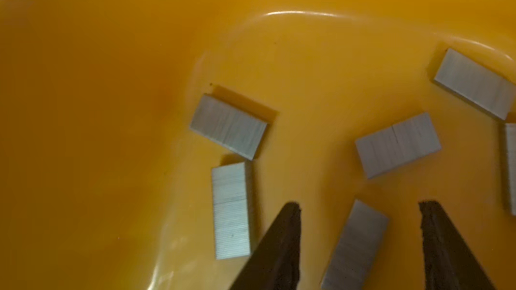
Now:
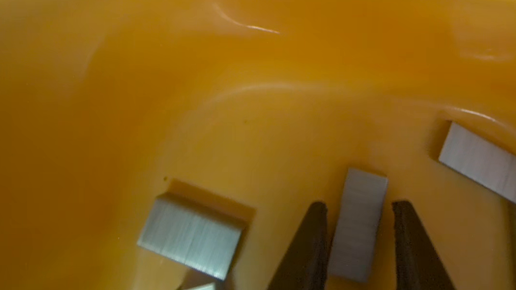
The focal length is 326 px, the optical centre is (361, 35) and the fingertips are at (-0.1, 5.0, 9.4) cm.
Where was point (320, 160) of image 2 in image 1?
[334, 77]
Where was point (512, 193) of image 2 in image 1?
[501, 111]
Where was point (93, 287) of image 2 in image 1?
[155, 152]
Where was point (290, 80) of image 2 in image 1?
[312, 6]
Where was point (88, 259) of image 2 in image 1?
[152, 129]
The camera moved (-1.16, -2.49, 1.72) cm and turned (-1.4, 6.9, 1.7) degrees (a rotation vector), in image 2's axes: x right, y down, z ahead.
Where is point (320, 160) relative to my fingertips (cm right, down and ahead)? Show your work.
Same point in image 1: (334, 77)
Lens distortion: small
Without the rotation = (334, 77) rotated by (1.4, -6.9, -1.7) degrees = (295, 71)
Disparity in y = 71 - 160 = -89 px
Pixels from centre = 71 - 35 = 36 px
Depth = (focal length * move down - pixels from centre * move ahead) / disparity = (326 * (-2.49) - 36 * 1.72) / (-89) = (-811.74 - 61.92) / (-89) = -873.66 / (-89) = 9.8 cm
Right of the camera ~ -1.2 cm
Down from the camera ~ 3.5 cm
Offset = (right, down, depth) - fingertips = (-1.2, 3.5, 9.8) - (-0.1, 5.0, 9.4) = (-1.1, -1.5, 0.4) cm
Would closing now pinch that exact spot? maybe
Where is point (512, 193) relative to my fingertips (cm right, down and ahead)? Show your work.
Same point in image 1: (501, 111)
Lens distortion: small
Without the rotation = (501, 111) rotated by (1.4, -6.9, -1.7) degrees = (458, 96)
Disparity in y = 96 - 193 = -97 px
Pixels from centre = 96 - 35 = 61 px
Depth = (focal length * move down - pixels from centre * move ahead) / disparity = (326 * (-2.49) - 61 * 1.72) / (-97) = (-811.74 - 104.92) / (-97) = -916.66 / (-97) = 9.5 cm
Right of the camera ~ 4.4 cm
Down from the camera ~ 4.3 cm
Offset = (right, down, depth) - fingertips = (4.4, 4.3, 9.5) - (-0.1, 5.0, 9.4) = (4.5, -0.7, 0.1) cm
Would closing now pinch that exact spot? maybe
